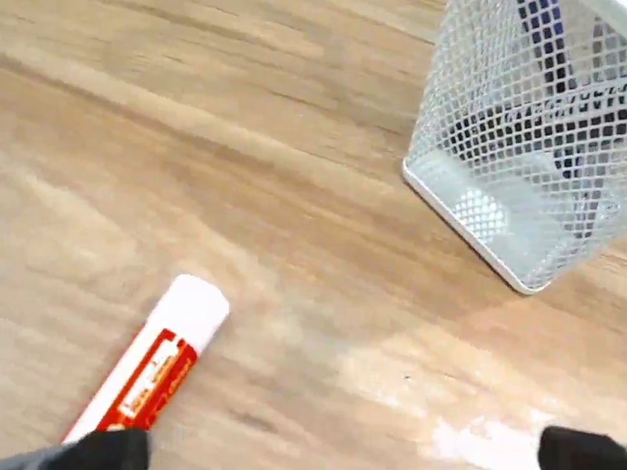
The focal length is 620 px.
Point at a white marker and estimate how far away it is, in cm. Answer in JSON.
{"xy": [156, 370], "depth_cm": 15.7}
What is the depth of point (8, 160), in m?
0.195
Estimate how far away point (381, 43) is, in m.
0.270
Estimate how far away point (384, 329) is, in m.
0.201
